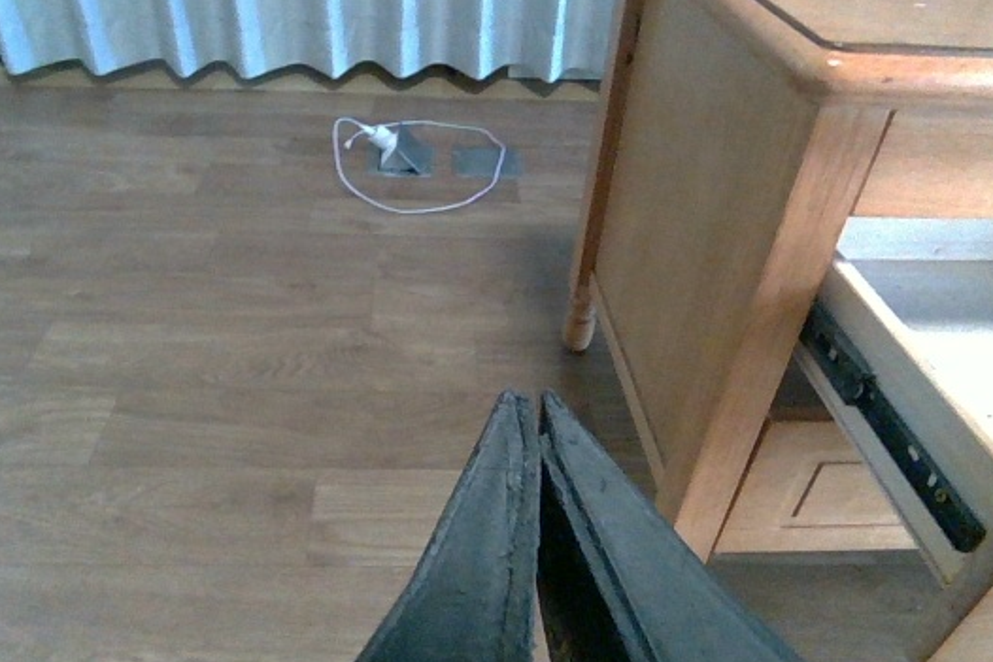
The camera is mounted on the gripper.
How far is the fingertip position from the drawer at pixel (922, 353)?
A: 13.8 inches
B: 6.4 inches
Answer: A
